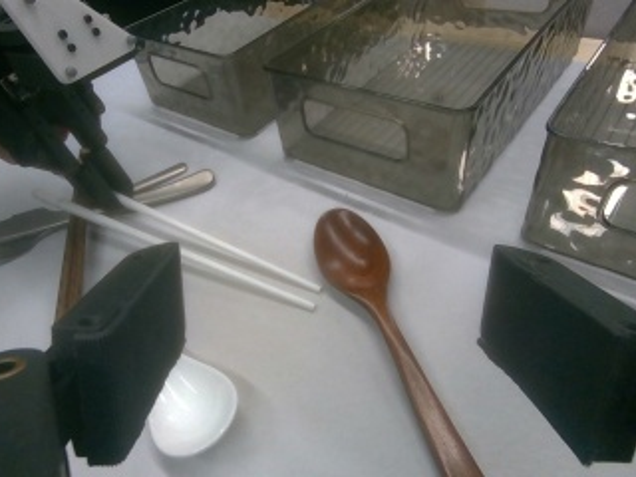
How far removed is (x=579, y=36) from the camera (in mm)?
386

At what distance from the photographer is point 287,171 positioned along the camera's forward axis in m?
0.343

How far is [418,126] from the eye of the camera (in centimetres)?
25.5

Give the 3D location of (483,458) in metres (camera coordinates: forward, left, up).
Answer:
(0.187, -0.070, -0.093)

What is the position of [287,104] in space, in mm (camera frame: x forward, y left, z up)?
(312, 23, 97)

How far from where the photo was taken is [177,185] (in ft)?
1.101

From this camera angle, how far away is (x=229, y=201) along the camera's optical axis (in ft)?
1.070

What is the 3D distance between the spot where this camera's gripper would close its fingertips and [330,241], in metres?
0.144

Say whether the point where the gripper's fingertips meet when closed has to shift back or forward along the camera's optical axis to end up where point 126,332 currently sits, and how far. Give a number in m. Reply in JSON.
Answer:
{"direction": "back", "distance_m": 0.048}

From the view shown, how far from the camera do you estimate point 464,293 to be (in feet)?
0.805

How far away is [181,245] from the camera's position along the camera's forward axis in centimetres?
30.1

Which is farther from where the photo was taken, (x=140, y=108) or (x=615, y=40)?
(x=140, y=108)

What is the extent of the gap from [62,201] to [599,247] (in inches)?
14.00

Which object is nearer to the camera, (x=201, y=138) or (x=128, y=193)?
(x=128, y=193)

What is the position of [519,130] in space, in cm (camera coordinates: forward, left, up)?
(33.9, -15.4, 8.3)

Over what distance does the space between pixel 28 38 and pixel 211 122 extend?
0.195 meters

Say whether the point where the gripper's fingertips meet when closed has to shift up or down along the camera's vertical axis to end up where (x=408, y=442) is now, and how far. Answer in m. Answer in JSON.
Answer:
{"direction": "down", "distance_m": 0.084}

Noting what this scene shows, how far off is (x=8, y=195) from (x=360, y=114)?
12.57 inches

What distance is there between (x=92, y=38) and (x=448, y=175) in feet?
0.723

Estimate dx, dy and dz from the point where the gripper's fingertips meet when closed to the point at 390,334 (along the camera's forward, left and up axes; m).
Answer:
(0.108, -0.034, -0.042)

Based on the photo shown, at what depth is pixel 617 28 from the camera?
286mm

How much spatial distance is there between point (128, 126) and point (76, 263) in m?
0.196

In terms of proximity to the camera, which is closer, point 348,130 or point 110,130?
point 348,130

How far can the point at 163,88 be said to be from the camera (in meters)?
0.414

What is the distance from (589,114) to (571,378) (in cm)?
32.3

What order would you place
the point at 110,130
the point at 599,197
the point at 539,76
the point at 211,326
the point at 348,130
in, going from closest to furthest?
the point at 599,197, the point at 211,326, the point at 348,130, the point at 539,76, the point at 110,130

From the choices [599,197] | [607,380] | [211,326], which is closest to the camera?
[607,380]
